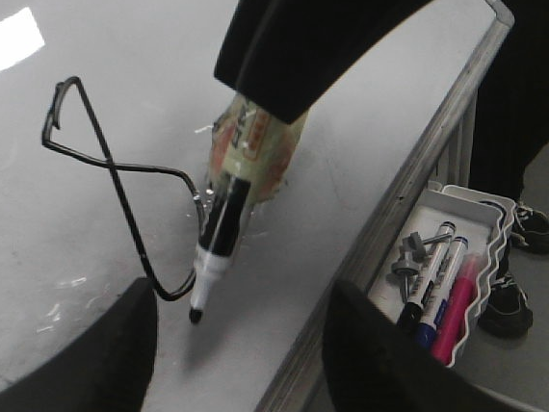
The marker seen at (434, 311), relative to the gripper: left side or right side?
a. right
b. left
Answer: a
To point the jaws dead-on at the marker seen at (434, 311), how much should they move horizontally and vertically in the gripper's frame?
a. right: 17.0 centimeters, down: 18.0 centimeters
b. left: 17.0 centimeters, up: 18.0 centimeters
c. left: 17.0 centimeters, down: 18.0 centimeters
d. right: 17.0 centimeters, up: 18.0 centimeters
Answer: a
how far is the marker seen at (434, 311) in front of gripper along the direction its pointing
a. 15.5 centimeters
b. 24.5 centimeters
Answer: b
